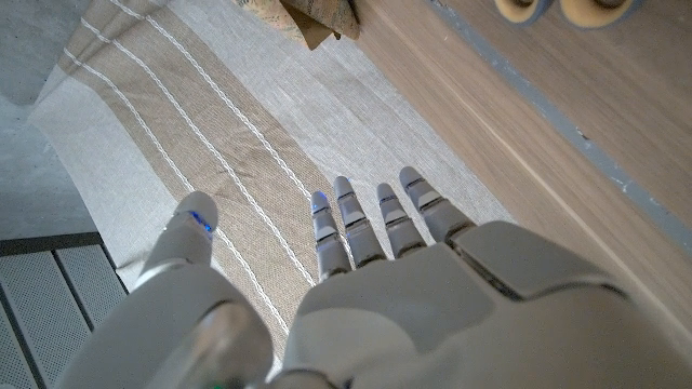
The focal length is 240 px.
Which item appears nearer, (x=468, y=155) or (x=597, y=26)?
(x=597, y=26)

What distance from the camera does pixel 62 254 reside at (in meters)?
1.189

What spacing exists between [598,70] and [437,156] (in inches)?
12.79

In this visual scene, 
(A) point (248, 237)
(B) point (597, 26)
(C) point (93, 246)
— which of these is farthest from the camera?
(C) point (93, 246)

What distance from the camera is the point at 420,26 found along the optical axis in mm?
288

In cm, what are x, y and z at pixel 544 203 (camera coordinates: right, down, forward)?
(27.6, 0.4, 32.6)

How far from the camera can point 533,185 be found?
1.042ft

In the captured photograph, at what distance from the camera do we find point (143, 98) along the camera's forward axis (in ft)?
2.188

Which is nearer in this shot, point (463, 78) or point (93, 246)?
point (463, 78)

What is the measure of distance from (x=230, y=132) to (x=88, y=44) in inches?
22.91

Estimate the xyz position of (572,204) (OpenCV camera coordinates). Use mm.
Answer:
(267, 4, 277)

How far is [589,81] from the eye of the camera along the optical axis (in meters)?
0.166

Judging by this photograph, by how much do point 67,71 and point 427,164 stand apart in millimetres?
1098

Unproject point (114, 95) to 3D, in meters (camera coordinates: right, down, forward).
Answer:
(-0.653, -0.279, 0.694)

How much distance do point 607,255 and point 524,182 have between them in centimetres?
11.4

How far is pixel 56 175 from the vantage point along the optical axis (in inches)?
38.32

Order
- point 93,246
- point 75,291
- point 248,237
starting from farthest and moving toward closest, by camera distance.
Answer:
point 93,246 → point 75,291 → point 248,237

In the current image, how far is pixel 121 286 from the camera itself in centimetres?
128.3

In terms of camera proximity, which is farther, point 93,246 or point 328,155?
point 93,246

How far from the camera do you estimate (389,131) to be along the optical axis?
505 millimetres

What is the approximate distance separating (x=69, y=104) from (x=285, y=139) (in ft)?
2.432

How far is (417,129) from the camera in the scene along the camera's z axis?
0.493 m

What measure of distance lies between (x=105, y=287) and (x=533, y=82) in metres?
1.776
